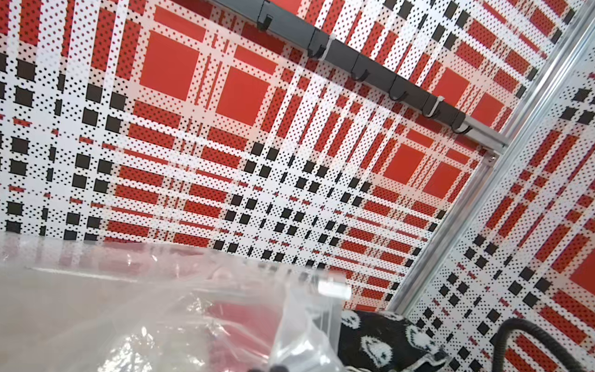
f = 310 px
Operator: Can you see whether the spot at (365, 275) or the spot at (395, 354) is farther from the camera? Tell me briefly.
Robot: I think the spot at (365, 275).
Operator: From where the camera sits, does the spot at (316, 16) lie nearer than the spot at (98, 51)?
Robot: no
Operator: Which one is closer up, the spot at (340, 30) or the spot at (90, 29)? Tell me briefly.
Robot: Going with the spot at (90, 29).
Operator: distance from the spot at (98, 51) to the spot at (316, 16)? Round it. Tell me briefly.
Robot: approx 0.31 m
Operator: Report the depth value at the spot at (503, 182). Round it. Tell me briefly.
Robot: The spot at (503, 182) sits about 0.73 m away.
